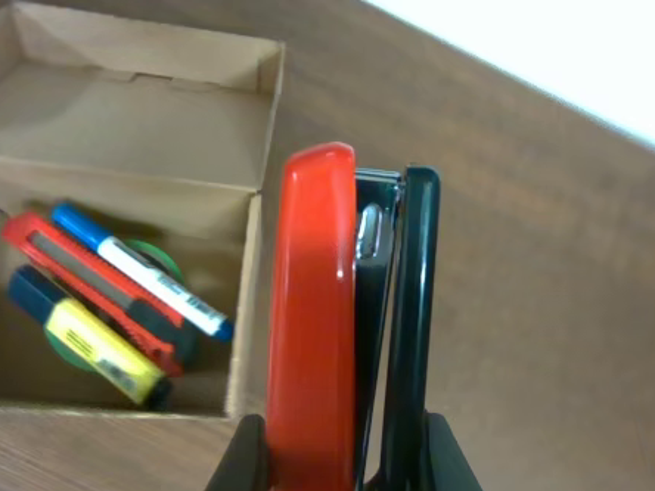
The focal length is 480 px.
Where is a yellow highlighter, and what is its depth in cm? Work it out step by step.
Position in the image: (70, 322)
Edge pixels: (12, 275), (165, 400)
Apparent span = √((165 − 12)² + (400 − 275)²) = 198 px
Actual span ≈ 12.1 cm
Distance from the camera = focal length × actual span / apparent span = 480 × 12.1 / 198 = 29.3 cm
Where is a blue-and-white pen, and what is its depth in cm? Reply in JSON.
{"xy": [89, 233], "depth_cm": 31.0}
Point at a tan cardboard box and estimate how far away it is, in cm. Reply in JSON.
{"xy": [95, 109], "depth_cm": 32.3}
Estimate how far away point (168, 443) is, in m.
0.341
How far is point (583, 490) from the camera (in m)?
0.380
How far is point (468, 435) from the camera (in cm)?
37.7
